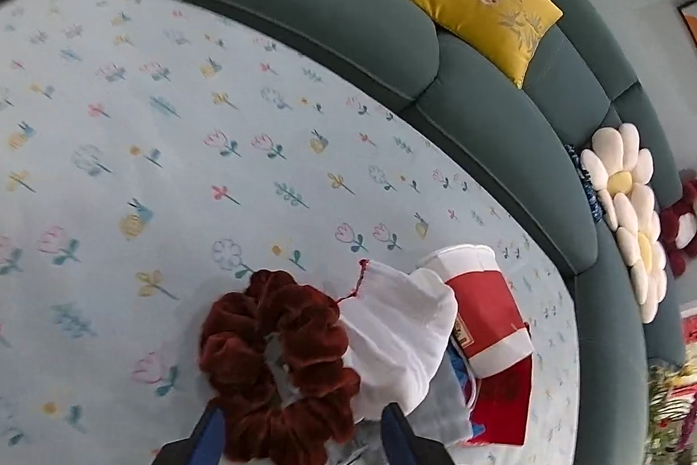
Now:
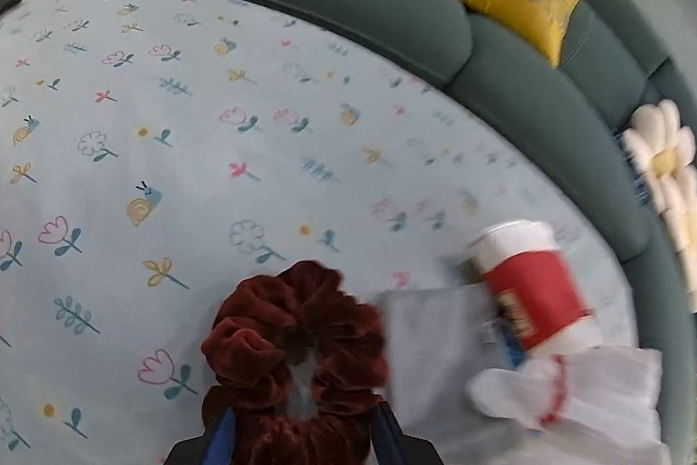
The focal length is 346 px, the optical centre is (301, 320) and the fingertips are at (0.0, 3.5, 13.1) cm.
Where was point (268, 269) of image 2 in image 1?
[246, 284]
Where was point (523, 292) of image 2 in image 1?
[466, 308]
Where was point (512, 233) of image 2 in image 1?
[458, 255]
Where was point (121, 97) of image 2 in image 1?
[114, 113]
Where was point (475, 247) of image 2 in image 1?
[424, 267]
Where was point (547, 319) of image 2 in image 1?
[487, 332]
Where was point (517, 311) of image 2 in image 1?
[460, 324]
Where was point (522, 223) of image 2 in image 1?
[468, 246]
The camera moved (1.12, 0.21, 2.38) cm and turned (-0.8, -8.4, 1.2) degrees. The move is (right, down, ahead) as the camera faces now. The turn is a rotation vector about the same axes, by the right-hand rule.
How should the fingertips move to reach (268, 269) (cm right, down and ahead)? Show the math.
Same point in image 1: (246, 284)
Lens distortion: small
Corrected for the turn = (246, 284) rotated by (0.8, 8.4, -1.2) degrees = (296, 280)
Shift in x = 296 - 268 = 28 px
Pixels from centre = 296 - 301 = -5 px
Depth = (focal length × move right - pixels from centre × move ahead) / shift = (346 × 1.12 - (-5) × 2.38) / 28 = (387.52 - (-11.9)) / 28 = 399.42 / 28 = 14.3 cm
Right of the camera = (x - centre x) × depth / focal length = (268 - 301) × 14.3 / 346 = -1.4 cm
Down from the camera = (y - centre y) × depth / focal length = (269 - 320) × 14.3 / 346 = -2.1 cm
Offset = (right, down, depth) - fingertips = (-1.4, -2.1, 14.3) - (0.0, 3.5, 13.1) = (-1.4, -5.6, 1.2) cm
Between the fingers? no
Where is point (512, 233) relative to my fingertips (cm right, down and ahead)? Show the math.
Same point in image 1: (458, 255)
Lens distortion: too large to triangulate
Depth by eye ≈ 16.3 cm
Right of the camera ≈ 11.8 cm
Down from the camera ≈ -4.8 cm
Offset = (right, down, depth) - fingertips = (11.8, -4.8, 16.3) - (0.0, 3.5, 13.1) = (11.8, -8.3, 3.2) cm
Between the fingers? no
